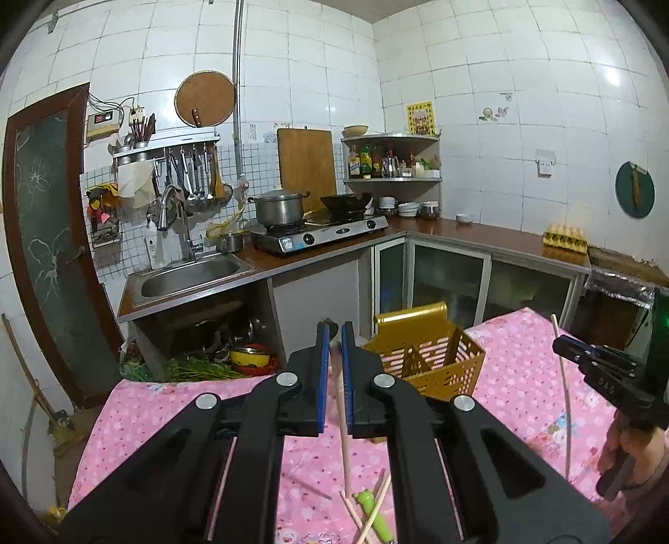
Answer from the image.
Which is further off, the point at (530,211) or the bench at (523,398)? point at (530,211)
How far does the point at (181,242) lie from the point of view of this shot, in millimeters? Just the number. 1226
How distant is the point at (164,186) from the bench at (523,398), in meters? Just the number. 1.55
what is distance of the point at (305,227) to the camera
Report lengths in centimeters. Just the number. 128
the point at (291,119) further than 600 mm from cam yes
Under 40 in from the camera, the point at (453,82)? no
